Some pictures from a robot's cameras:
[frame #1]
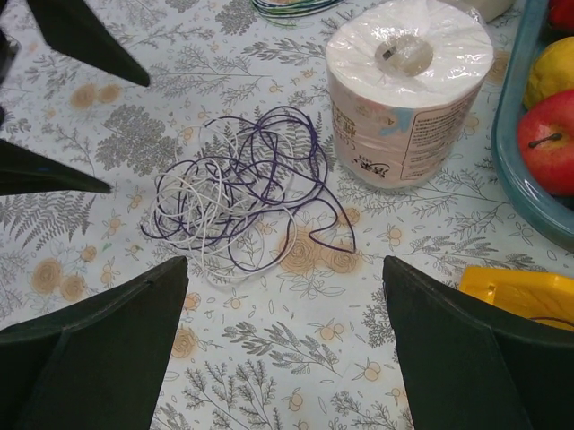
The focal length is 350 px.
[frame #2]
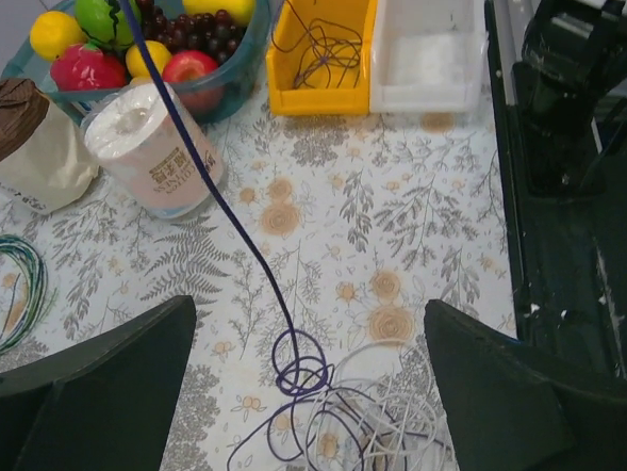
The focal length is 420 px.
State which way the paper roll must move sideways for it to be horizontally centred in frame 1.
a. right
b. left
b
